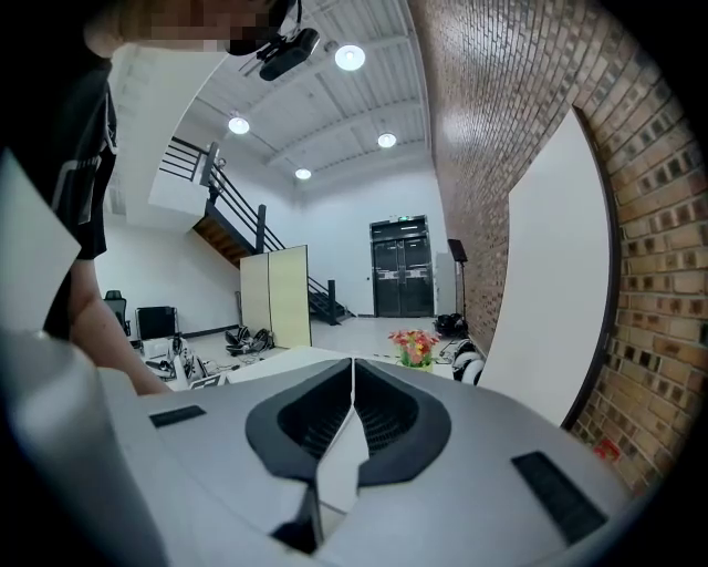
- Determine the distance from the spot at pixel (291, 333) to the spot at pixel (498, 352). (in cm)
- roughly 281.4 cm
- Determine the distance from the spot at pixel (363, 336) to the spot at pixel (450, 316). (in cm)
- roughly 187.1 cm
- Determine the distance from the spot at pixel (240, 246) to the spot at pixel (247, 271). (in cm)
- roughly 79.9 cm
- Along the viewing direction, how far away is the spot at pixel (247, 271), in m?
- roughly 3.121 m
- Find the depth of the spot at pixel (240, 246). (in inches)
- roughly 134.3 in
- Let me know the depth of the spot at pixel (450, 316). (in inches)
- roughly 118.9 in
